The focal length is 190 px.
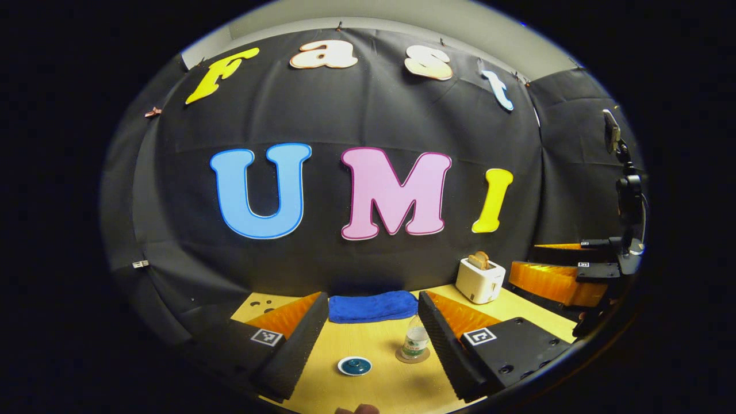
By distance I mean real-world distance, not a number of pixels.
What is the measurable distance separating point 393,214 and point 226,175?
0.530m

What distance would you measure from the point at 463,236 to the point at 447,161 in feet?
1.024

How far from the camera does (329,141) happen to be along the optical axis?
0.472m

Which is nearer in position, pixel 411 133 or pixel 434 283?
pixel 411 133

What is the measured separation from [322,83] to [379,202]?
472mm

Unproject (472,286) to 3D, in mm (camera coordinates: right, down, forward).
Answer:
(390, 325, 541)

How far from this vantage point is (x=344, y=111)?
0.463 metres

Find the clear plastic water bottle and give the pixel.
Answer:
(414, 344)

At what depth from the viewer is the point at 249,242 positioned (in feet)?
1.618

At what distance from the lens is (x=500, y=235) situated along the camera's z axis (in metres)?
0.610

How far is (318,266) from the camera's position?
57.2cm

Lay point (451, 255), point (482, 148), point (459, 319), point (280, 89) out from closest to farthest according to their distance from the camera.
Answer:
point (459, 319) < point (280, 89) < point (482, 148) < point (451, 255)

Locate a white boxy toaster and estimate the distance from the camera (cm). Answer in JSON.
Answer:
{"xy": [479, 280], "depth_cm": 50.8}

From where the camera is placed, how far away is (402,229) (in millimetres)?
568

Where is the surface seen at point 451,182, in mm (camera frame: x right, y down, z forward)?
(271, -98, 546)

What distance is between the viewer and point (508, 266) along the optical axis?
0.655 m

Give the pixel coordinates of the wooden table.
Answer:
(379, 388)

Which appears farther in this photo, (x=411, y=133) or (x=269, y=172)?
(x=411, y=133)

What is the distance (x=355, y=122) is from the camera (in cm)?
47.4

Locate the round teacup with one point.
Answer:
[353, 365]

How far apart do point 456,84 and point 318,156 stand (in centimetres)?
59.3
